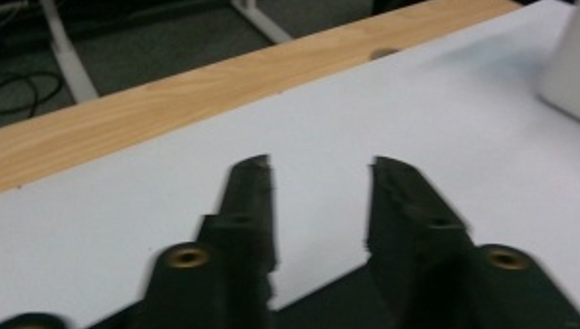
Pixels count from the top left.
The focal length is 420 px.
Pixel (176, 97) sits 37 cm from the camera.
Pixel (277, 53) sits 43 cm from the camera.
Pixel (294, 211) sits 26 cm from the camera.
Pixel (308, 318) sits 20 cm from the camera.
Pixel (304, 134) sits 31 cm from the camera.
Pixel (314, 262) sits 23 cm from the camera.
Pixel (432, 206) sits 8 cm from the camera.
